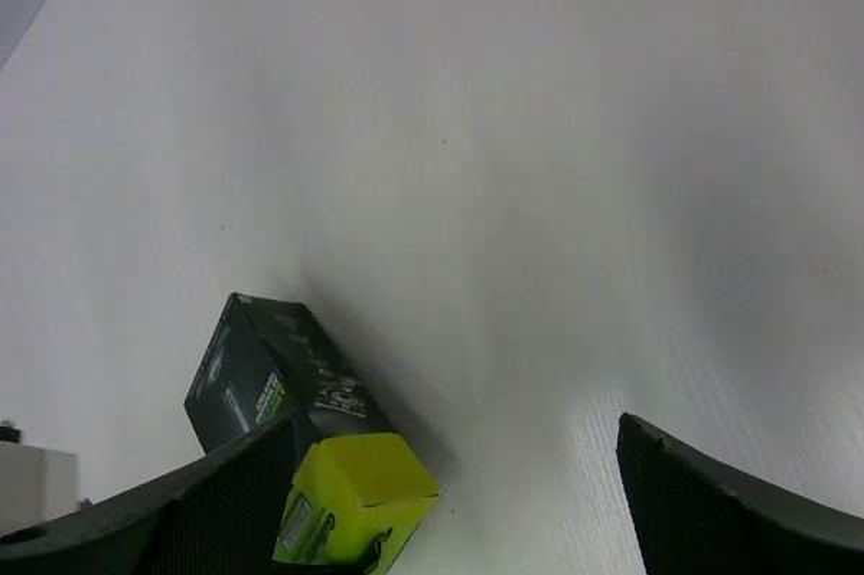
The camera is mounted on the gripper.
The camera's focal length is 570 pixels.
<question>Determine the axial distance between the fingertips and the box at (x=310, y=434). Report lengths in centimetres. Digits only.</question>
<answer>7.0</answer>
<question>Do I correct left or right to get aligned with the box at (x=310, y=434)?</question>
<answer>left</answer>
